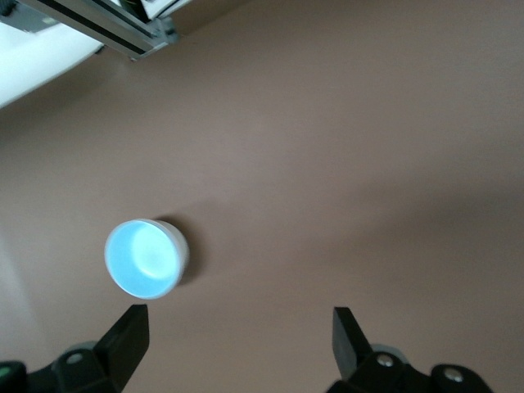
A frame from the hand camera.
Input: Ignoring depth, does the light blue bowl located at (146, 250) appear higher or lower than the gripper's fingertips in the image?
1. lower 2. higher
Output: 2
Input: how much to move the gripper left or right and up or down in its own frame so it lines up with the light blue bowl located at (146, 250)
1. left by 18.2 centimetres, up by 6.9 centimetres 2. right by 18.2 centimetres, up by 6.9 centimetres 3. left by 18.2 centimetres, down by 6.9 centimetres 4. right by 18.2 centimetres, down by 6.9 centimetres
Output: 3
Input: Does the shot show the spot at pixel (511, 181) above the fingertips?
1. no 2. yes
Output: 2
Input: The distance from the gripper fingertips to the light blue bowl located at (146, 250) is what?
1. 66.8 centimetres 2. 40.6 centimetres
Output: 2
